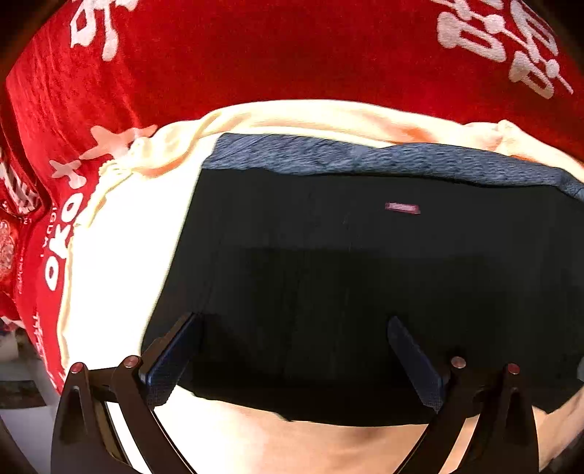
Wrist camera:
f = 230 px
Q: Give the depth of pixel (196, 132) relative to the camera.
A: 21.2 centimetres
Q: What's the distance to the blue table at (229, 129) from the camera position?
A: not in view
Q: Point to a red blanket, then give the depth in centimetres.
A: (255, 58), 14.0 centimetres
